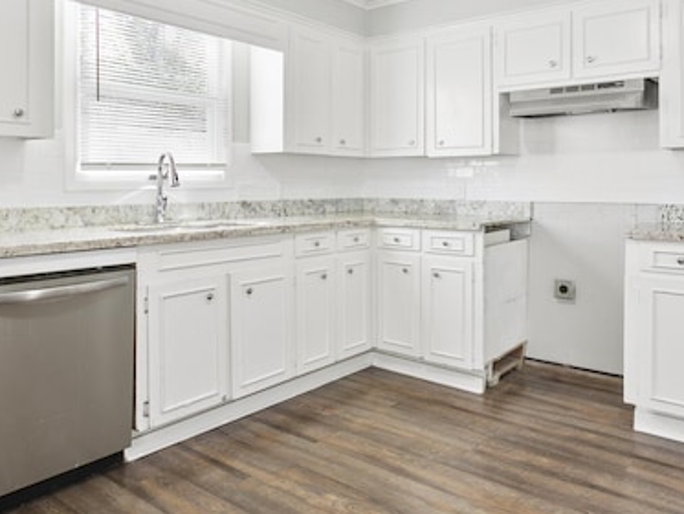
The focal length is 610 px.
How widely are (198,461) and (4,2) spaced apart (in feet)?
6.85

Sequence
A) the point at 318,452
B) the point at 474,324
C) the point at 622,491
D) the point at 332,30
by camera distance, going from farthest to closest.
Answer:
the point at 332,30 → the point at 474,324 → the point at 318,452 → the point at 622,491

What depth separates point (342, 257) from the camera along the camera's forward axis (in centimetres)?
377

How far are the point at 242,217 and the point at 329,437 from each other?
1.57m

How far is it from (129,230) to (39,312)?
75cm

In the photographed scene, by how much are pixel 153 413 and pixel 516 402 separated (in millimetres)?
1864

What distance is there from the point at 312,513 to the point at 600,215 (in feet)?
8.00

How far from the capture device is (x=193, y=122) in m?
3.73

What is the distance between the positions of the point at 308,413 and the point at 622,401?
1717 mm

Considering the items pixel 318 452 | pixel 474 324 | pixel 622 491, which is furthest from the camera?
pixel 474 324

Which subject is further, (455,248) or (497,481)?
(455,248)

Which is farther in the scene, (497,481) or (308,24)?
(308,24)

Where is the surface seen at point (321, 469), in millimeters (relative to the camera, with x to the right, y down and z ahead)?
(-74, 895, 2697)

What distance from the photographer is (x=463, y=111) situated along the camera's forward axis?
12.9 feet

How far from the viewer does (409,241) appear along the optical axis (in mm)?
3787

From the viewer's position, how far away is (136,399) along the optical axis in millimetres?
2795

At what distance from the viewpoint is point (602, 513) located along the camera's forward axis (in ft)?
7.30

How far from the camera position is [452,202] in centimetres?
434

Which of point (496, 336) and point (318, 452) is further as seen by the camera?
point (496, 336)

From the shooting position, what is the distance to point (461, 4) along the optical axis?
3.92 meters

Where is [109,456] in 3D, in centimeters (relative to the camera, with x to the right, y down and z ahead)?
(-96, 82, 276)

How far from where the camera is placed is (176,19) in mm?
3278

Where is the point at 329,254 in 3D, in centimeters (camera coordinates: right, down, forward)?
(-7, -2, 368)
